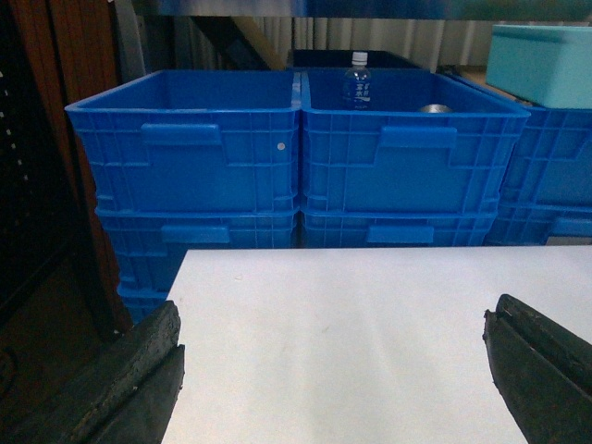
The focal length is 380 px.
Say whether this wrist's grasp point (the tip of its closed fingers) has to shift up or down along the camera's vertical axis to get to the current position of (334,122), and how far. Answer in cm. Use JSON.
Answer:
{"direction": "up", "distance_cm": 17.0}

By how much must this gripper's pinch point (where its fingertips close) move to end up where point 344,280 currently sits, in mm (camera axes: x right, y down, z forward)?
(46, 48, 421)

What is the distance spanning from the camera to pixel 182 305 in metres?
0.47

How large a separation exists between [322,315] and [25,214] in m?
0.76

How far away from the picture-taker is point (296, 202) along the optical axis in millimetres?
584

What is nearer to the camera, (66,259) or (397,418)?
(397,418)

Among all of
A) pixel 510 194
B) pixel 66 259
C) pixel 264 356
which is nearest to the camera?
pixel 264 356

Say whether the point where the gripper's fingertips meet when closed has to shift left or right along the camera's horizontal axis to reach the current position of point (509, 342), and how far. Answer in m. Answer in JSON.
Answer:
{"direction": "right", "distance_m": 0.041}

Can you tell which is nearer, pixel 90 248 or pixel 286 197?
pixel 286 197

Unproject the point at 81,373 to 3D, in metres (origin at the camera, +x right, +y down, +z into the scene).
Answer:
(-0.045, 0.029, 0.075)

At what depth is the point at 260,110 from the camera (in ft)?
1.62

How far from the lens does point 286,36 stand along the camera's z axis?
5.908 ft

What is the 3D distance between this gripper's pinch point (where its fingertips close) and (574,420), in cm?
5.3

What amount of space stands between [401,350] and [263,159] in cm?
30.9

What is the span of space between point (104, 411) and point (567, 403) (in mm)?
89

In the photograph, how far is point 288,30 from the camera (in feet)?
5.86

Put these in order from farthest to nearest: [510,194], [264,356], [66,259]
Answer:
[66,259], [510,194], [264,356]

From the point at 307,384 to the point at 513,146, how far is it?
47.7 cm

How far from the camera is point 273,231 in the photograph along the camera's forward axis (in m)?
0.59

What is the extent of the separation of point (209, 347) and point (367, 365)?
0.572ft

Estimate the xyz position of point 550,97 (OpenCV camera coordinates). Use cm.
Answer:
(34.8, -18.9, 52.8)

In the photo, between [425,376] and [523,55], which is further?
[523,55]

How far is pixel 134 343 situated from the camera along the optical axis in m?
0.08

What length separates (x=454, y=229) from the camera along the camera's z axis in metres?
0.60

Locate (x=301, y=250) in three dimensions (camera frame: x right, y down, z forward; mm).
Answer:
(-6, 31, 586)

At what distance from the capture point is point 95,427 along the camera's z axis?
0.231 feet

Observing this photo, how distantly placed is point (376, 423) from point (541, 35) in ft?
1.86
